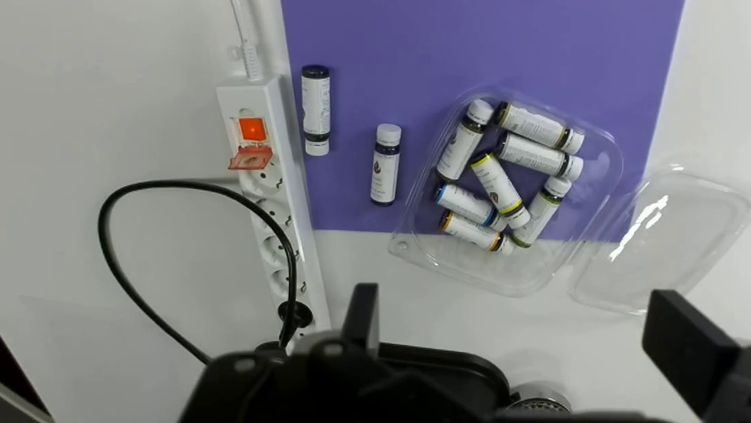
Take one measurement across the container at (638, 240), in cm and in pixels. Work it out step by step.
True size ≈ 32.0 cm
Edge pixels: (424, 164), (711, 265)
Apparent size = √((711 - 424)² + (265 - 164)²) = 304 px
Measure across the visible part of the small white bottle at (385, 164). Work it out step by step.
True size ≈ 8.0 cm
Edge pixels: (381, 206), (389, 123)
Apparent size = √((389 - 381)² + (206 - 123)²) = 83 px
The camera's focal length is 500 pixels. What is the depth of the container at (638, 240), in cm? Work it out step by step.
Depth = focal length × true size / apparent size = 500 × 32.0 / 304 = 52.6 cm
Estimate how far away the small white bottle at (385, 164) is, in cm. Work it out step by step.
Depth = focal length × true size / apparent size = 500 × 8.0 / 83 = 48.2 cm
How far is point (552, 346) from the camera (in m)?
0.61
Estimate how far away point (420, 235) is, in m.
0.53
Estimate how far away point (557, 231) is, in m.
0.51
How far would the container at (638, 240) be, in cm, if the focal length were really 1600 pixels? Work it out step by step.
Depth = focal length × true size / apparent size = 1600 × 32.0 / 304 = 168.4 cm
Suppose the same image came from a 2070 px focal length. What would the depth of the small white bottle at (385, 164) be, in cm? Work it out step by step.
Depth = focal length × true size / apparent size = 2070 × 8.0 / 83 = 199.5 cm
